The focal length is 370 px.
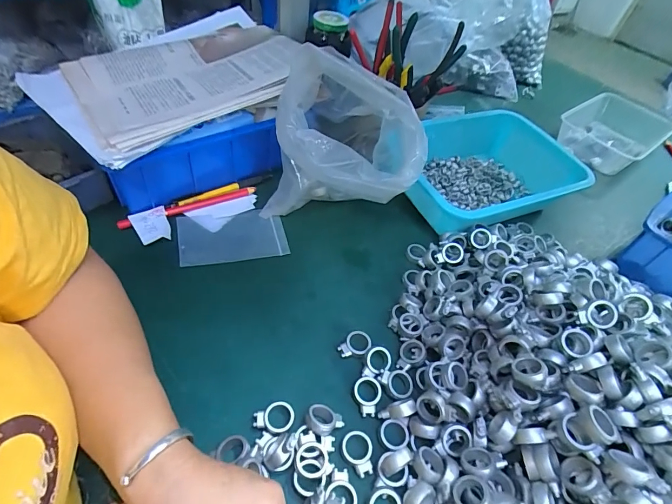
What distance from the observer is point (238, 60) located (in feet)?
1.79

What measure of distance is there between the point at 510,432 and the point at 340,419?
139 mm

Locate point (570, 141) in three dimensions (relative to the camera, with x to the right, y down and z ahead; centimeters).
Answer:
(43.3, -20.4, 68.8)

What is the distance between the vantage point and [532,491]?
0.923ft

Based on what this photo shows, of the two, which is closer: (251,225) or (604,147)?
(251,225)

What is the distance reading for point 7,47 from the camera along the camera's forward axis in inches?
74.03

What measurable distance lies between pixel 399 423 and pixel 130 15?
8.904 feet

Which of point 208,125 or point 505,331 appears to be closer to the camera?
point 505,331

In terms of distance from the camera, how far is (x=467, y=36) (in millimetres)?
614

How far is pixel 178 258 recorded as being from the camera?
0.43 m

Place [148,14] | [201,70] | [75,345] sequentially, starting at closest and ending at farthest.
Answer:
[75,345] → [201,70] → [148,14]

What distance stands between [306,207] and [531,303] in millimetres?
300

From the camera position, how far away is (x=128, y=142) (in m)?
0.40

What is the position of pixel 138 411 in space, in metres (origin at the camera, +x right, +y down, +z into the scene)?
(-0.125, 0.101, 0.235)

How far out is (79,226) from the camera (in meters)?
0.28

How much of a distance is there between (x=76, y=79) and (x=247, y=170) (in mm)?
246

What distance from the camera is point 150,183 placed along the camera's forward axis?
453 mm

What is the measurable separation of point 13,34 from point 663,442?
114.63 inches

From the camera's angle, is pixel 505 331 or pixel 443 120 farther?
pixel 443 120

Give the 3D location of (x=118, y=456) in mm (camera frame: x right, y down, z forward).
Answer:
(-124, 117, 213)

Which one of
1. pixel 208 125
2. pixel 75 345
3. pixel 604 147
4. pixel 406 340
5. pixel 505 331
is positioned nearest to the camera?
pixel 75 345

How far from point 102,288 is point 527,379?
34.9 centimetres

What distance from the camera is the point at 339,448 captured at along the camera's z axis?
1.049ft
